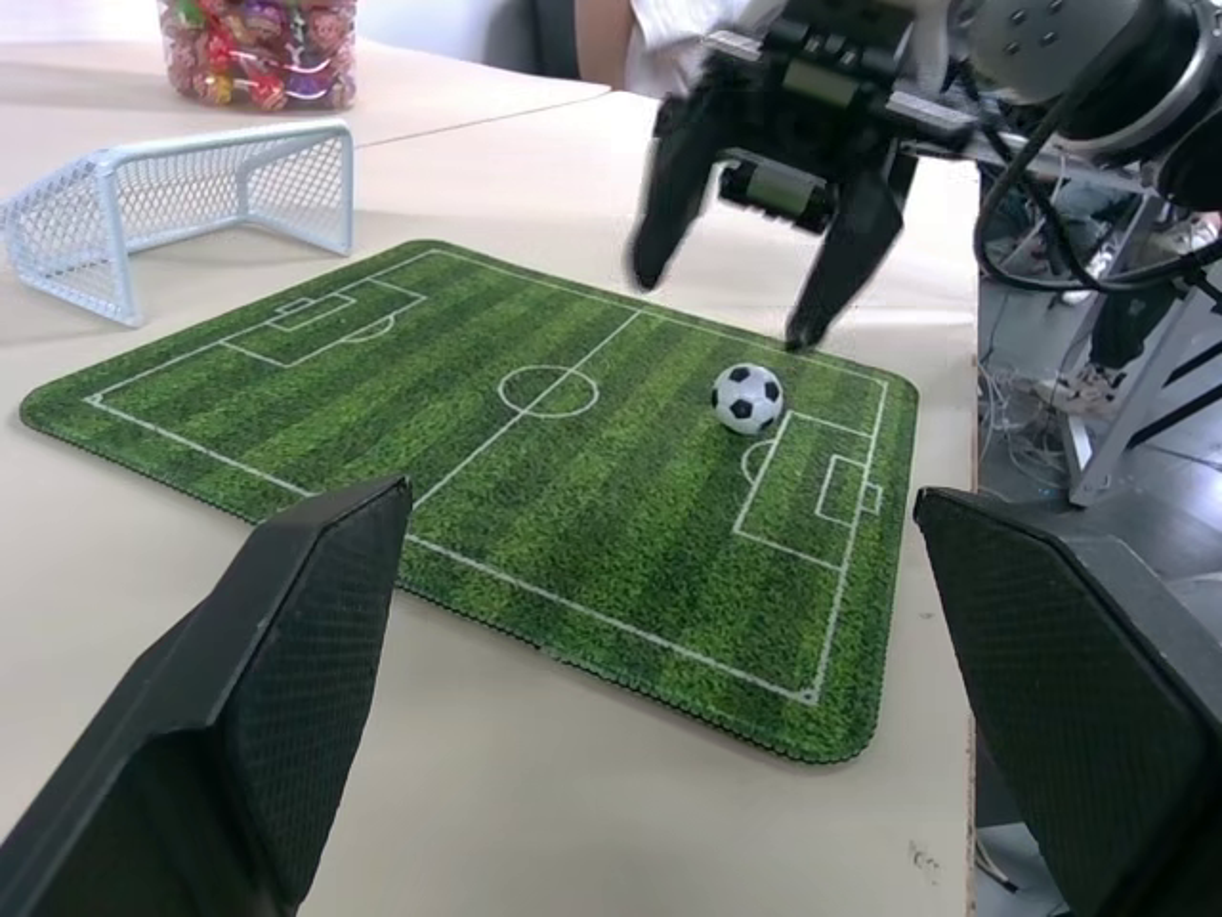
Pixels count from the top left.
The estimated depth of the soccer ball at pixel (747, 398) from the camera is 0.251 m.
